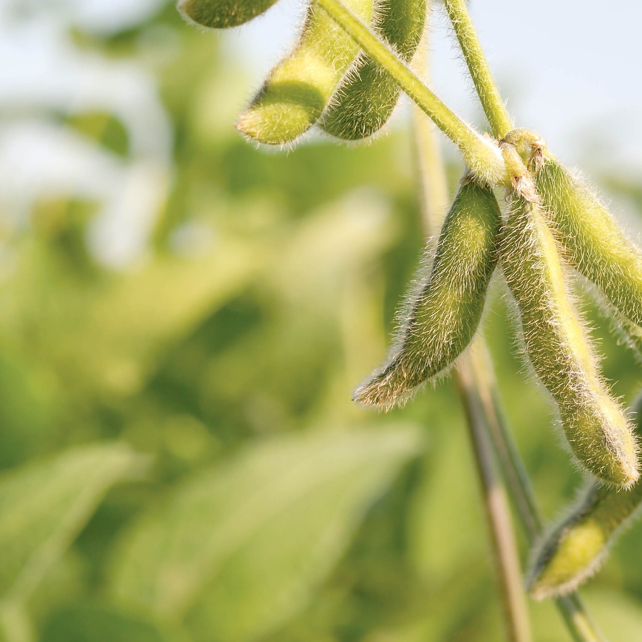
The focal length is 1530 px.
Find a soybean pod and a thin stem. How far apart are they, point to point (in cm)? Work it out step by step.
Soybean pod: pixel (564, 347), depth ≈ 20.6 cm
Thin stem: pixel (505, 441), depth ≈ 25.7 cm
Gap across the image ≈ 1.7 cm
Depth gap = 25.7 - 20.6 = 5.1 cm
Distance = sqrt(gap across the image^2 + depth gap^2) = sqrt(1.7^2 + 5.1^2) = 5.4 cm
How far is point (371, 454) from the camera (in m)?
0.360
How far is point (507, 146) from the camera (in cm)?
20.8
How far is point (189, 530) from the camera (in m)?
0.356
